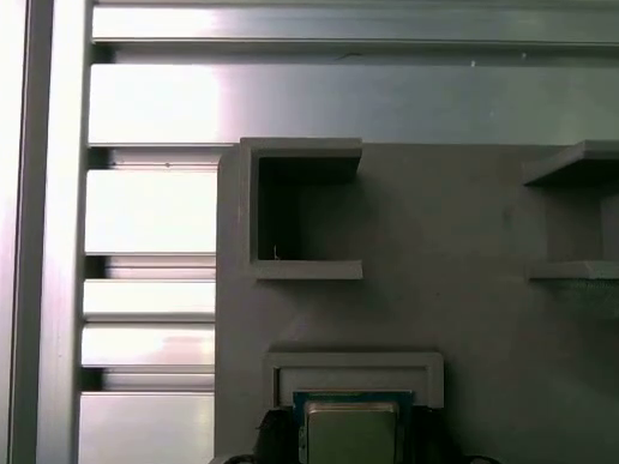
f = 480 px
<question>How far are the cpu at x=349, y=441 and pixel x=20, y=361 from each other? I need it in centimetres. Digits only.</question>
<answer>12.1</answer>
<question>Compare the cpu at x=349, y=441 with pixel x=62, y=278: which one is closer to the camera?</question>
<answer>cpu at x=349, y=441</answer>
<question>I'm wondering how far pixel x=62, y=278 is from pixel x=253, y=130. I need it in centimetres. Digits only.</question>
<answer>8.8</answer>
